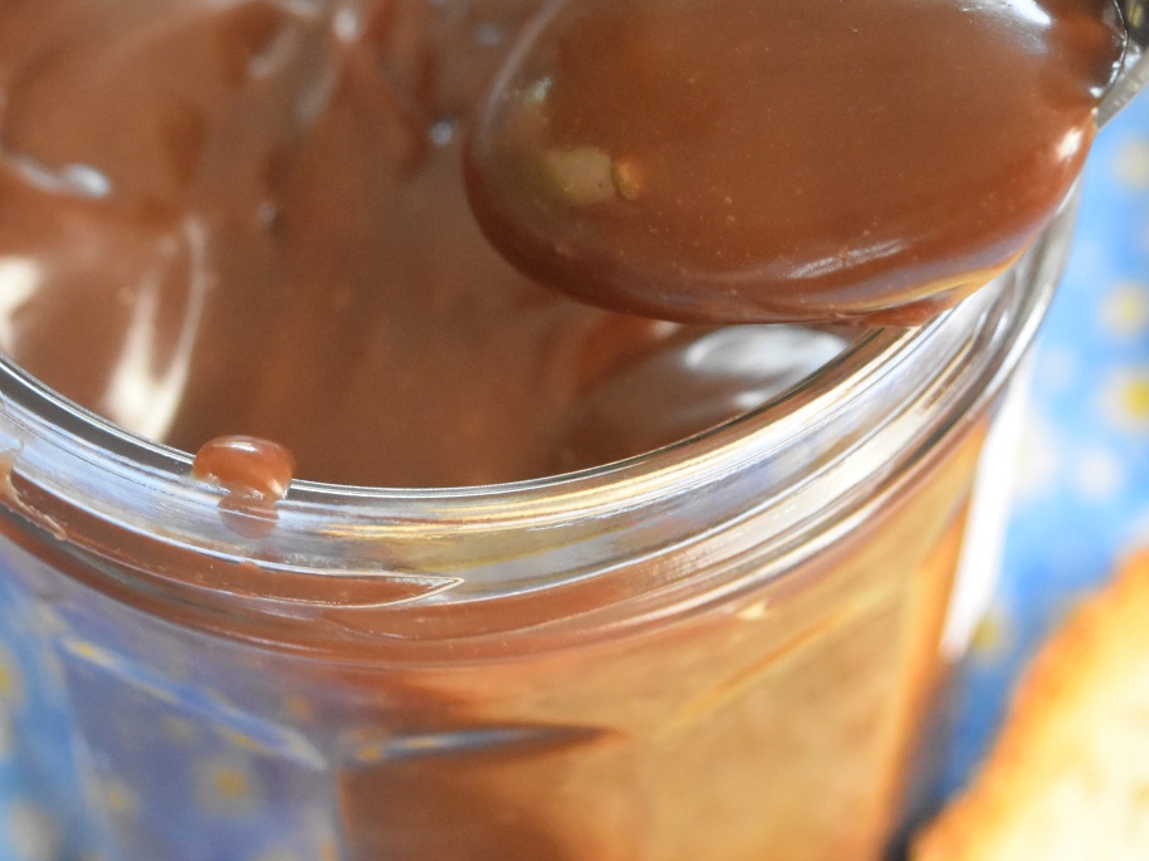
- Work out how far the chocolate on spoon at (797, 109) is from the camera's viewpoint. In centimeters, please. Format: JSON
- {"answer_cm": 24.8}
